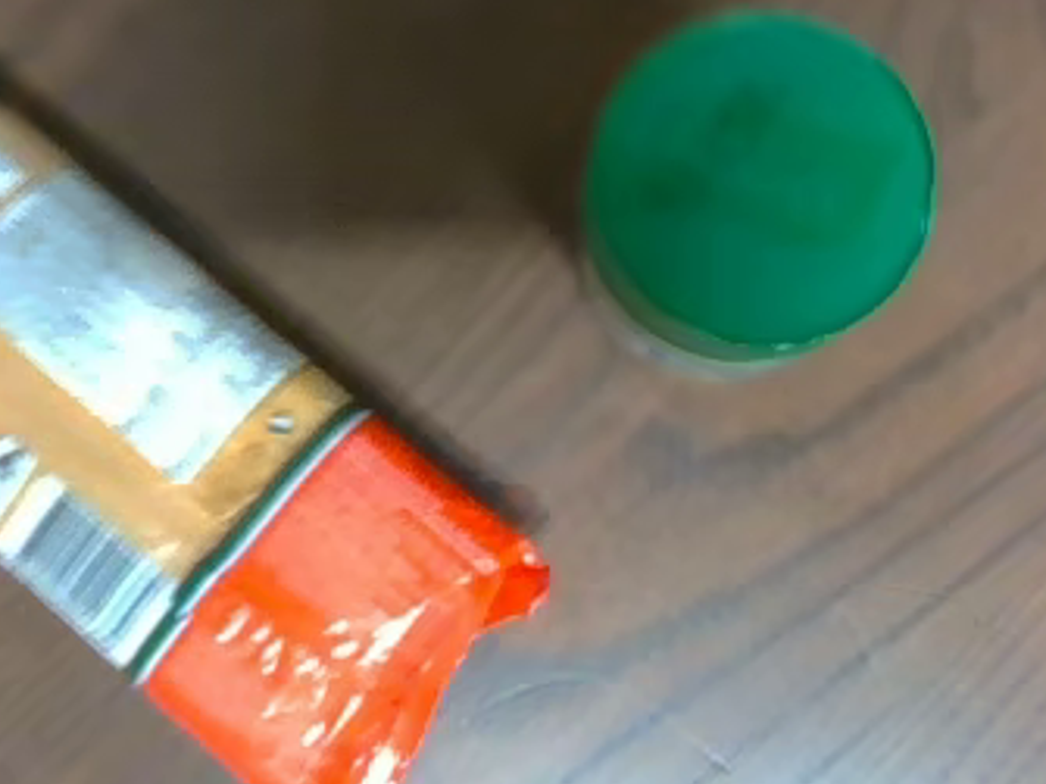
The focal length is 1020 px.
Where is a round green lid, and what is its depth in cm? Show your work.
Location: (760, 185)
Edges: (585, 187), (935, 187)
Span in the image = 935 - 585 = 350 px
Actual span ~ 6.5 cm
Distance from the camera = focal length * actual span / span in the image = 1020 * 6.5 / 350 = 18.9 cm
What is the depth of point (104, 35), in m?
0.283
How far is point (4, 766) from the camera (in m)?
0.262
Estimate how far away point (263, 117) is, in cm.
27.9
